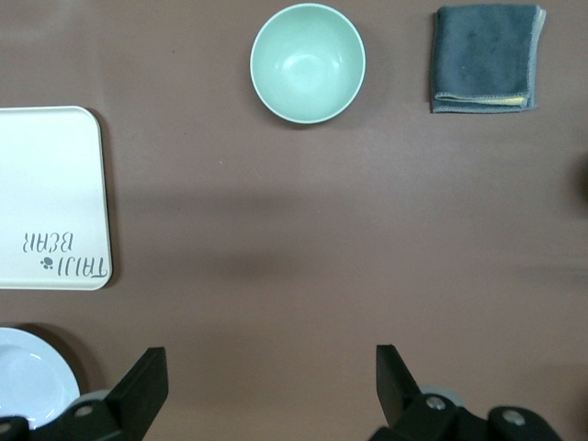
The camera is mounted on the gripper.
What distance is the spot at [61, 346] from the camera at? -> 55.4 centimeters.
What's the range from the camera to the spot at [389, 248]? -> 48.3 centimeters.
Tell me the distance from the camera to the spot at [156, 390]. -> 13.8 centimeters.
